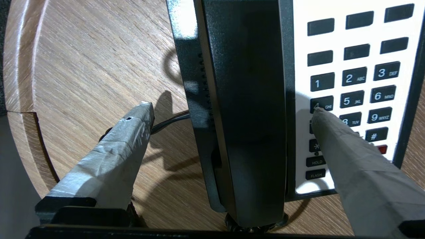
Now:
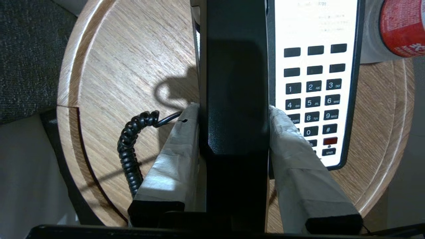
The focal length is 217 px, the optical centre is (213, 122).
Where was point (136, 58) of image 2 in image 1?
[101, 46]
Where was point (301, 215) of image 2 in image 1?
on the gripper
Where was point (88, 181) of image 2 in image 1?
hidden
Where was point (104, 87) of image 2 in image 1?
[64, 87]
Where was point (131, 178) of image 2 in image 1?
hidden
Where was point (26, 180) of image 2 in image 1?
[23, 176]
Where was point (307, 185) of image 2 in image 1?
on the gripper
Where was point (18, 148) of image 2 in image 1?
[11, 144]
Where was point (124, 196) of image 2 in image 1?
hidden
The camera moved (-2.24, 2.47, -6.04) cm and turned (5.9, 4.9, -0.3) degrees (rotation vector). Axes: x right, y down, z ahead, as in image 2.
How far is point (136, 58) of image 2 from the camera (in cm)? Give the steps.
Same point in image 1: (101, 46)
Lens distortion: small
Corrected for the turn = (101, 46) rotated by (-5.9, -4.9, 0.3) degrees = (81, 67)
Parallax in x = 81 - 136 = -55 px
Pixels from centre = 81 - 213 = -132 px
Depth = (focal length * move right - pixels from centre * move ahead) / parallax = (217 * (-2.24) - (-132) * (-6.04)) / (-55) = (-486.08 - 797.28) / (-55) = -1283.36 / (-55) = 23.3 cm
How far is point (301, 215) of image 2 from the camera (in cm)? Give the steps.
Same point in image 1: it moves with the camera, so can't triangulate
Depth ≈ 6.1 cm
